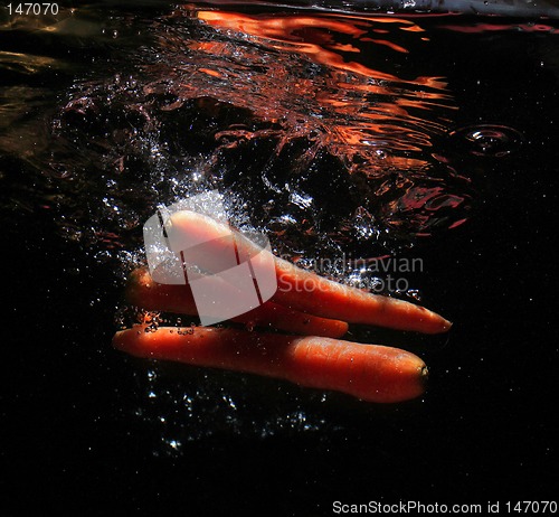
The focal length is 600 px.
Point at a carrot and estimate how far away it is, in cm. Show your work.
Pixel: (287, 359)
Endpoints: (115, 335), (424, 377)
Size in the image = √((424 - 115)² + (377 - 335)²) = 312 px
Real size ≈ 17.5 cm
Distance from the camera = focal length · real size / size in the image = 600 · 17.5 / 312 = 33.7 cm
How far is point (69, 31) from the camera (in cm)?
31.6
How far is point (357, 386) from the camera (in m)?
0.327
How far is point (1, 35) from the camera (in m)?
0.320
